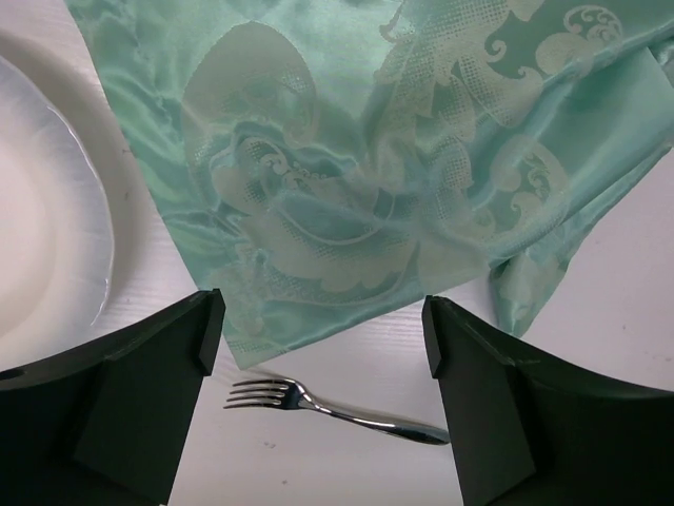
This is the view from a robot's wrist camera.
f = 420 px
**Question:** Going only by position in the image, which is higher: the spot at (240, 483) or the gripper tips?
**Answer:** The gripper tips are higher in the image.

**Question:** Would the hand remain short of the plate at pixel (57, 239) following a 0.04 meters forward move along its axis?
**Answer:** yes

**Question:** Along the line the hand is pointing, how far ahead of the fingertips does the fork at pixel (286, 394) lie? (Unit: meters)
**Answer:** Still 0.034 meters.

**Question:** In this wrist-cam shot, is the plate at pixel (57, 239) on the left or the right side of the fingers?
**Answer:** The plate at pixel (57, 239)? left.

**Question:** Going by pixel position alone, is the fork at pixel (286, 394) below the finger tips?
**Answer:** Yes.

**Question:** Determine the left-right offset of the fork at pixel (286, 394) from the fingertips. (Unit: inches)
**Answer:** It comes to 1.2 inches to the left.

